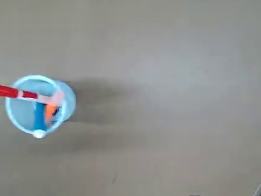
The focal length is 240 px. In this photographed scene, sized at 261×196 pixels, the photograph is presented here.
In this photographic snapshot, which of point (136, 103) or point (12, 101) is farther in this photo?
point (136, 103)

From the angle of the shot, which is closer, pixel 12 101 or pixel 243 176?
pixel 12 101

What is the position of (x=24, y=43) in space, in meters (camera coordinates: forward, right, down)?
(0.453, -0.199, -0.103)

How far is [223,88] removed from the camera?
458mm

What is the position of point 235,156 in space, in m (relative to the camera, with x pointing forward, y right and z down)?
(0.464, 0.213, 0.119)

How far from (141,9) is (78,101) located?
0.21m

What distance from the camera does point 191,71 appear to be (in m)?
0.46

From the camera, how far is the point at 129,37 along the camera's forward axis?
454 millimetres

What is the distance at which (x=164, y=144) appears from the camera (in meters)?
0.46

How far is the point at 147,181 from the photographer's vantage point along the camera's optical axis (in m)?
0.46

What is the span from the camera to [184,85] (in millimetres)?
458

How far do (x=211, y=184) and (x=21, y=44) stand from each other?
1.519 feet

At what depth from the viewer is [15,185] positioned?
18.22 inches

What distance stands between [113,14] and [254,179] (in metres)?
0.44

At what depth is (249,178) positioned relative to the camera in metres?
0.47

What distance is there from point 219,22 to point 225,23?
0.01 meters
